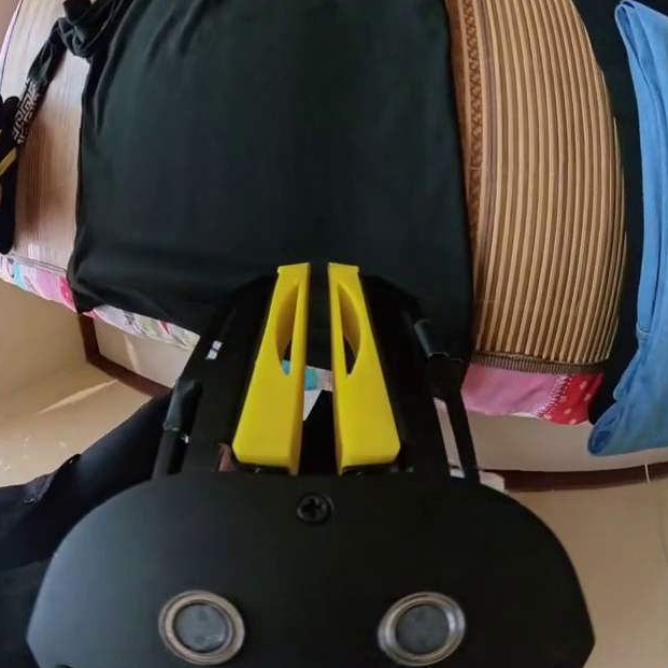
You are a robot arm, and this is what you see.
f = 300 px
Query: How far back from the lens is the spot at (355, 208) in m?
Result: 0.227 m
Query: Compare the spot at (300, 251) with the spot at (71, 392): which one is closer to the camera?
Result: The spot at (300, 251)
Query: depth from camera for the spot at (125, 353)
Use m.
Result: 1.510 m
